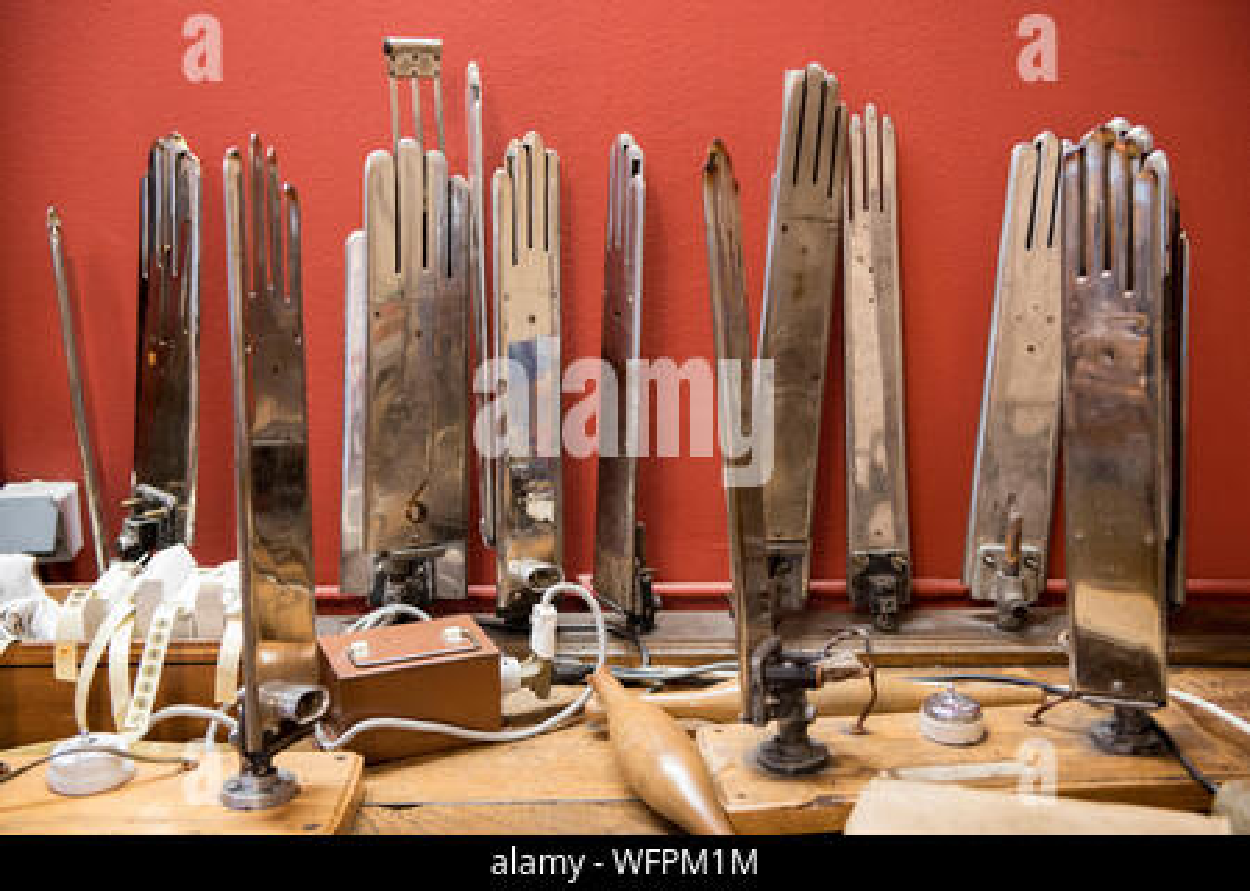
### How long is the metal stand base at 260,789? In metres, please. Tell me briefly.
I make the metal stand base at 260,789 about 0.07 metres.

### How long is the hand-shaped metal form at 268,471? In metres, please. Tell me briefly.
I make the hand-shaped metal form at 268,471 about 0.56 metres.

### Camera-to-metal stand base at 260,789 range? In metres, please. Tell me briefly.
Around 1.33 metres.

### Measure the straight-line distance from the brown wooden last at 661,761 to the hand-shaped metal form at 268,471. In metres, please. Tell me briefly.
Around 0.43 metres, point to point.

